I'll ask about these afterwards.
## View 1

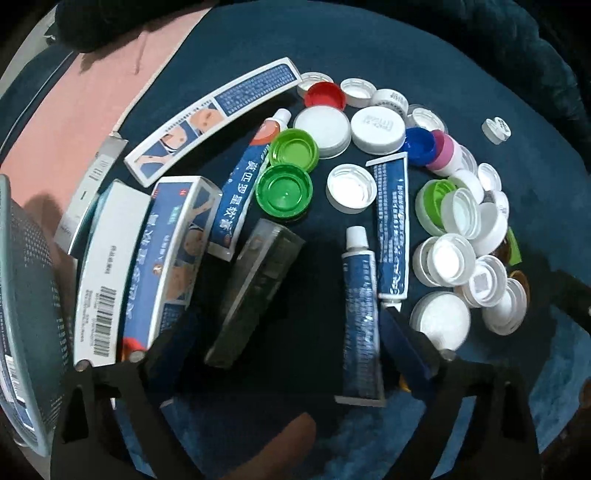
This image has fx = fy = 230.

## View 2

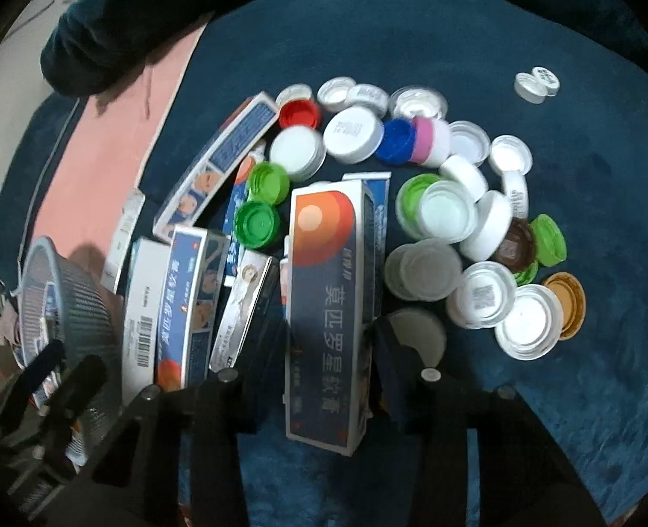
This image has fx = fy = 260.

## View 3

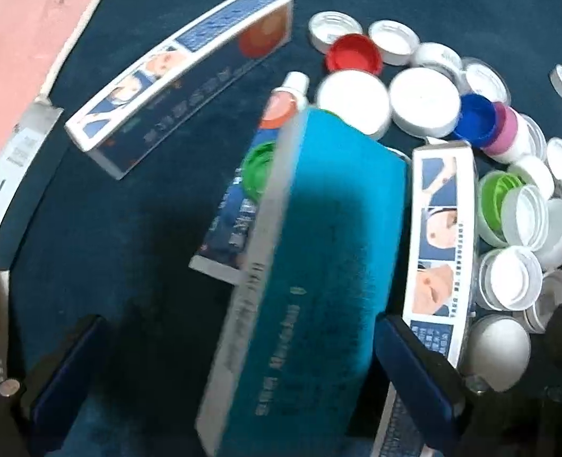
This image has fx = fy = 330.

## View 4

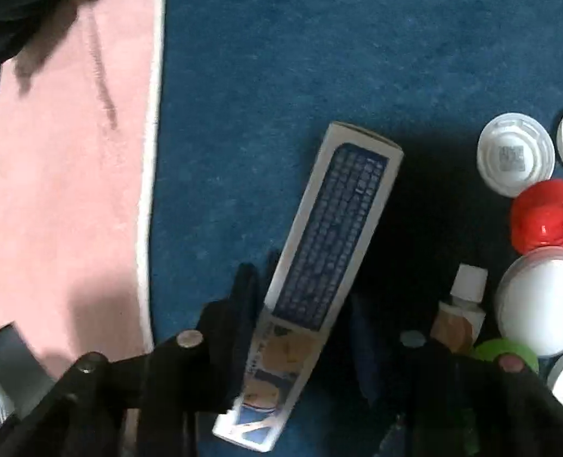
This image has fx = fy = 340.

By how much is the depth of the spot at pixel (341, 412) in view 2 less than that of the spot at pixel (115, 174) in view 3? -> 4.0 centimetres
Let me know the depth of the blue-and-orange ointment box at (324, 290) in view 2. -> 11.8 centimetres
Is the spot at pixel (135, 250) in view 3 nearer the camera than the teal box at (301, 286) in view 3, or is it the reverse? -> the teal box at (301, 286) in view 3
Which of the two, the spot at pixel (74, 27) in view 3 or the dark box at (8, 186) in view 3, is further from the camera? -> the spot at pixel (74, 27) in view 3
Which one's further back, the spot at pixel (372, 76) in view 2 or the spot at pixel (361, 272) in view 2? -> the spot at pixel (372, 76) in view 2
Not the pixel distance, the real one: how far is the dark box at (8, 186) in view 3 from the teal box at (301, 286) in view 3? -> 14.8 centimetres
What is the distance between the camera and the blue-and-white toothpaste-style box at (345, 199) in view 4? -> 10.4 centimetres
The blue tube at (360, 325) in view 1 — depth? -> 10.9 centimetres
